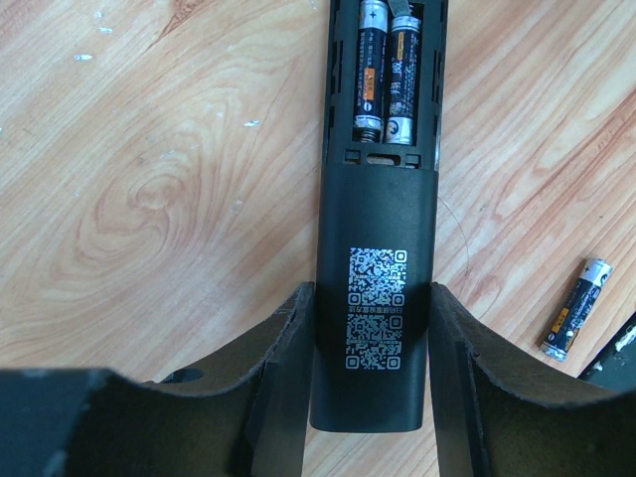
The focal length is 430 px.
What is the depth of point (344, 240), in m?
0.136
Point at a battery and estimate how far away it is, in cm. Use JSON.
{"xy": [583, 295], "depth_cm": 16.4}
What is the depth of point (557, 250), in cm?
17.0
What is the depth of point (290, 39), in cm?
14.5
